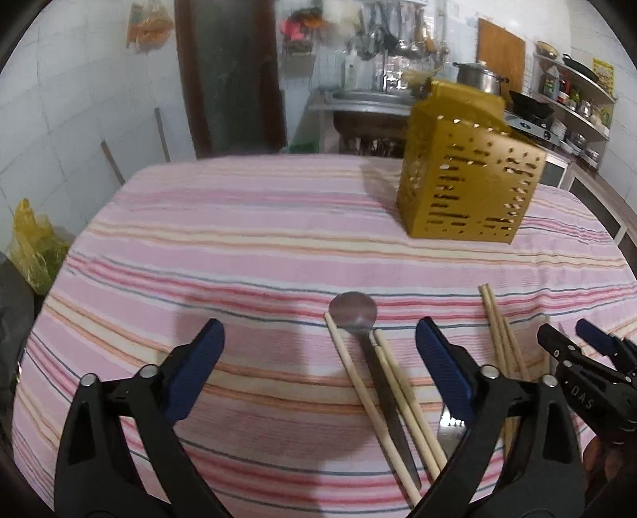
Q1. Of the two, the spot at pixel (x=127, y=353) and the spot at pixel (x=442, y=83), which one is farther back?
A1. spot at pixel (x=442, y=83)

Q2. Quick one: depth of the spot at pixel (x=486, y=225)? Report lengths in cm. Leave out the unit.
A2. 23.5

Q3. Guess how far the spot at pixel (x=314, y=254) is from the lens. Report lengths in cm. Leave out the unit.
A3. 22.9

Q4. What's the depth of the spot at pixel (x=192, y=335) in this frame? Report lengths in cm. Leave out the unit.
A4. 16.7

Q5. What is the distance between the camera and the spot at pixel (x=511, y=140)? Report lengths in cm. Leave out the unit.
A5. 16.1

Q6. Does the gap between the lens and the spot at pixel (x=226, y=372) exceed 20 cm? True or false?
A6. False.

